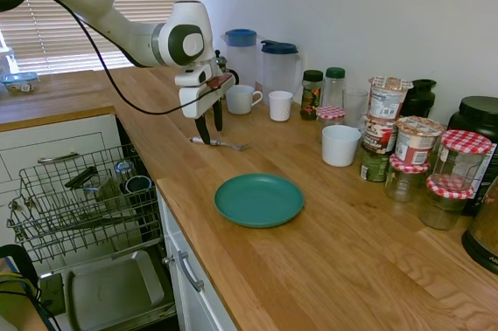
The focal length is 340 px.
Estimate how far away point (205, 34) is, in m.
0.791
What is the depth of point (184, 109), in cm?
83.4
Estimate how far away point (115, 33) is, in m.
0.710
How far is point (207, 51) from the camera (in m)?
0.815
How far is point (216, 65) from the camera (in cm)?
85.2
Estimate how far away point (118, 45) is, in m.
0.748
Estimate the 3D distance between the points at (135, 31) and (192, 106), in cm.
20.3
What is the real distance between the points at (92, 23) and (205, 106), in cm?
31.4
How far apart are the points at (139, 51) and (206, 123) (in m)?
0.237
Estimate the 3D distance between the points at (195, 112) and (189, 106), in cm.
1.9
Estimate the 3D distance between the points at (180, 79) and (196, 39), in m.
0.103
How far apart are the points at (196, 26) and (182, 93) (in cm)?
15.3
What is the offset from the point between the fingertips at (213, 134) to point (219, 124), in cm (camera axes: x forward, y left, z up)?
2.1, -1.3, 3.4
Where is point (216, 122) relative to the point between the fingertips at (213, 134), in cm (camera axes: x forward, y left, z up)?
2.1, -0.6, 3.9
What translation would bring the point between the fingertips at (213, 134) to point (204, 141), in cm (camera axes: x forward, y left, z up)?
-3.7, 2.3, -2.2
